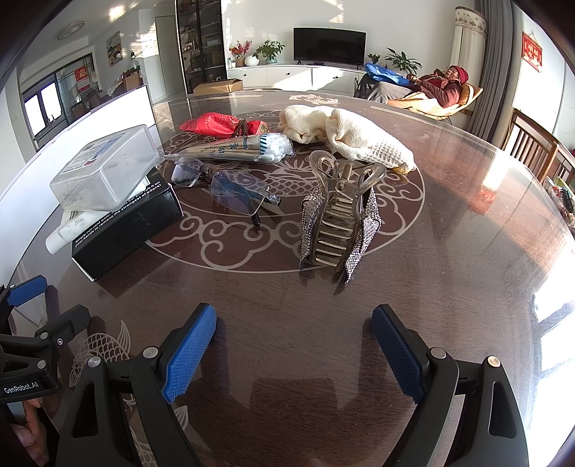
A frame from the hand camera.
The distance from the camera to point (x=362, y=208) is 5.1 in.
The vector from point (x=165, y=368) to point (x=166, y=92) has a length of 193.4 in.
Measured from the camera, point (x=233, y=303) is 5.0 in away.
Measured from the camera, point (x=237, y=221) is 6.7 in away.
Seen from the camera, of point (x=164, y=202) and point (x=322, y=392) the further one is point (x=164, y=202).
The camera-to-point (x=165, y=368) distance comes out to 2.4 in.
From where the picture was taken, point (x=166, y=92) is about 120.2 in away.
